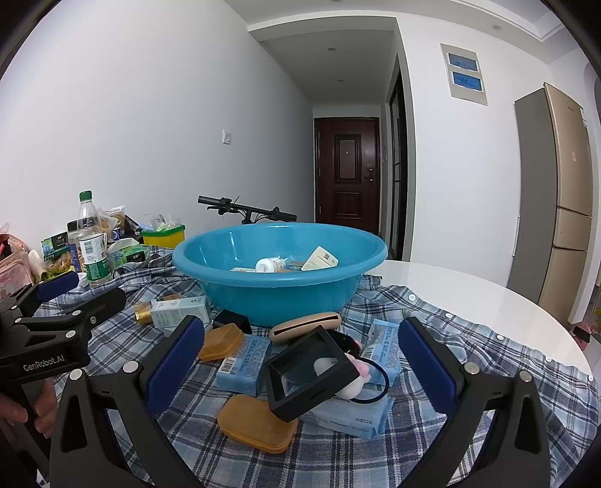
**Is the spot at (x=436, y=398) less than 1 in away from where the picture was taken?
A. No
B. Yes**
A

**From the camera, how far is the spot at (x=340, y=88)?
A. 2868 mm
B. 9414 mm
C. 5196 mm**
A

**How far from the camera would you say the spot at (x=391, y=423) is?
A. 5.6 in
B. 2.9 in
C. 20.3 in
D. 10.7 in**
A

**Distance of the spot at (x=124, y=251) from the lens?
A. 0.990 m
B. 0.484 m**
B

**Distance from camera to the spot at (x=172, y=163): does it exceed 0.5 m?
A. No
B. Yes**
B

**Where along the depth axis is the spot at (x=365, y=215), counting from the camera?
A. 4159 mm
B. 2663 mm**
A

